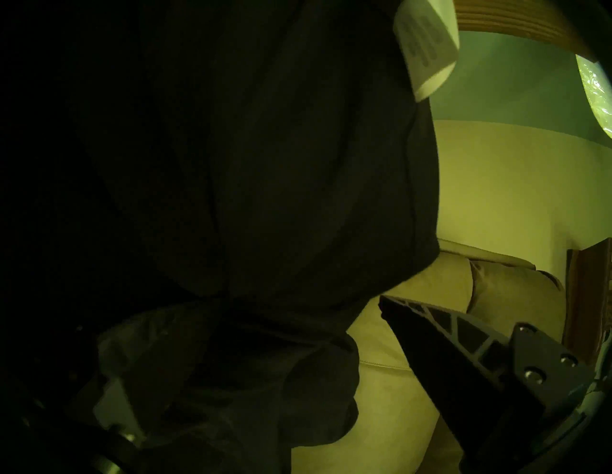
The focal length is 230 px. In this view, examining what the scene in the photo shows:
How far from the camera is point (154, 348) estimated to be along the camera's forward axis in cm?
6.4

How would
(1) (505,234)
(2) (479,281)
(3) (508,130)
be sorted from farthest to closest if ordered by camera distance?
1. (3) (508,130)
2. (1) (505,234)
3. (2) (479,281)

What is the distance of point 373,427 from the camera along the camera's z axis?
386 millimetres

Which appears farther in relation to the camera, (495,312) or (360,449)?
(495,312)

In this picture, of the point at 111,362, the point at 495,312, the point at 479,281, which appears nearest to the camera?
the point at 111,362

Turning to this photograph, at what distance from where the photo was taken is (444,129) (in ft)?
3.608

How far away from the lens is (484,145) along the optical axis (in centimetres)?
99.9

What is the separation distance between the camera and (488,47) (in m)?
0.631

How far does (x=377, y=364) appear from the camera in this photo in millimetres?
409

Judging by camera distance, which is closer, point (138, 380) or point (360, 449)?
point (138, 380)

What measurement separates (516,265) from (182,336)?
703 millimetres

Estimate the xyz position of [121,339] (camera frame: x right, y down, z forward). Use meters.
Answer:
(-0.055, 0.031, 0.061)

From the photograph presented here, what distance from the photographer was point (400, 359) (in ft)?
1.348

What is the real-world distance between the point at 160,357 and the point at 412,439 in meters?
0.575

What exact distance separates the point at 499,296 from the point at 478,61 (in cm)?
88.4

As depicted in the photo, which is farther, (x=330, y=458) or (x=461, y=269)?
(x=461, y=269)

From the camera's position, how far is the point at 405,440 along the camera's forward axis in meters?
0.392

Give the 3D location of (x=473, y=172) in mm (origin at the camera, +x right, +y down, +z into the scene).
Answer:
(790, -294, 992)

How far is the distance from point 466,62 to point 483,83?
14.0cm

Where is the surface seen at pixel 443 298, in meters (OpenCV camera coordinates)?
(0.281, 0.128, 0.444)

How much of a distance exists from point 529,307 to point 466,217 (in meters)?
0.655

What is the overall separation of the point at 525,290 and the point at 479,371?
1.869 ft

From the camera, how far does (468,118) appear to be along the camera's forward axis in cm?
103.9
